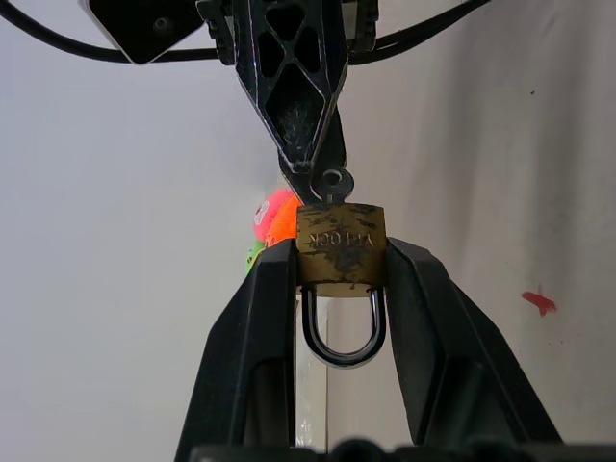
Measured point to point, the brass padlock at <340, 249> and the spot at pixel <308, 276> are 10 millimeters apart.
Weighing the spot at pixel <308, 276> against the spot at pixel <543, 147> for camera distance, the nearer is the spot at pixel <308, 276>.
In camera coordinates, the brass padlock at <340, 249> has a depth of 93 millimeters.
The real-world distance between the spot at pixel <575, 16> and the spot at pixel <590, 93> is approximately 42 millimeters.
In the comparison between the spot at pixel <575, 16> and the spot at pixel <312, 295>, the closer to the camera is the spot at pixel <312, 295>.
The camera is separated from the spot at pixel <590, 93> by 144 millimeters.
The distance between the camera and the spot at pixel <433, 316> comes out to 67 millimeters.
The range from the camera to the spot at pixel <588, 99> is 144 millimeters.
